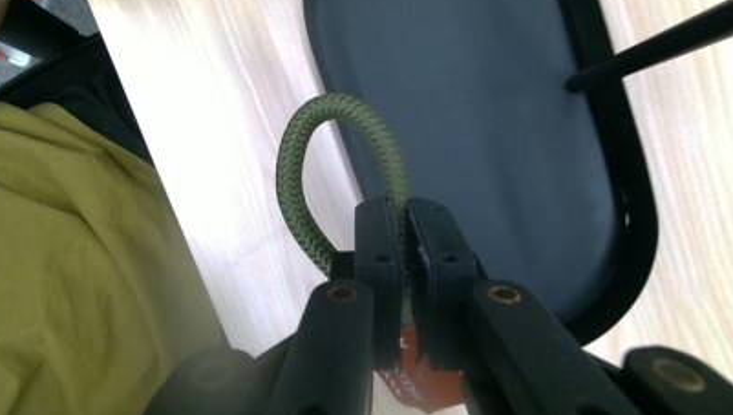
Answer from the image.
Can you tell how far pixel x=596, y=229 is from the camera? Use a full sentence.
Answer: The camera sees pixel x=596, y=229 at a depth of 25.2 cm.
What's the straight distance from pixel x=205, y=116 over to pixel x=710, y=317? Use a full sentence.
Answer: Measured in 3D, the distance from pixel x=205, y=116 to pixel x=710, y=317 is 35.5 cm.
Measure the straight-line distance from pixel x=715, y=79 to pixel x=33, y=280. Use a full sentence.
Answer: The direct distance between pixel x=715, y=79 and pixel x=33, y=280 works out to 47.6 cm.
